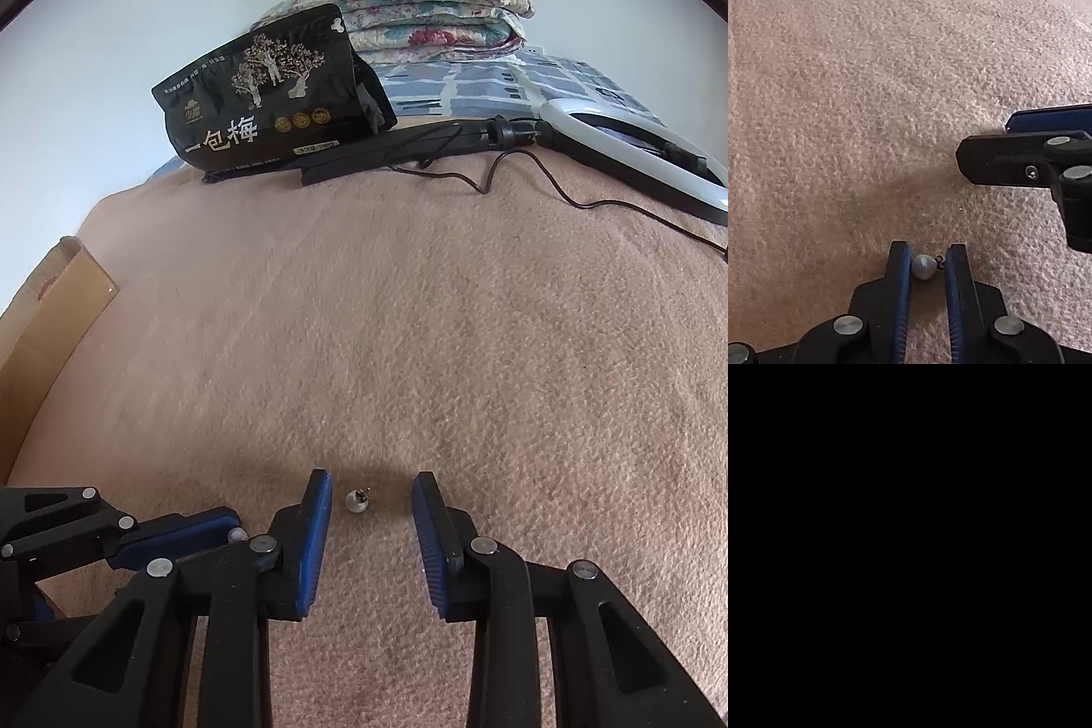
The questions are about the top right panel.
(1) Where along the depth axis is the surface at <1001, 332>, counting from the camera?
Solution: 7.7 cm or so.
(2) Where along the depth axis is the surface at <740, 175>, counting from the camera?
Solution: 13.2 cm or so.
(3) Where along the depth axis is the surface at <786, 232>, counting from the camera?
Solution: 12.4 cm or so.
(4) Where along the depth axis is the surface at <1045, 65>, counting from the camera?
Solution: 19.5 cm or so.
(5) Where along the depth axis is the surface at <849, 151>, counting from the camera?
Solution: 14.5 cm or so.
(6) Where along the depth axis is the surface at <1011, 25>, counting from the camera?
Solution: 21.4 cm or so.
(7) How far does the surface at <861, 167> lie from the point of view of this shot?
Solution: Approximately 14.3 cm.
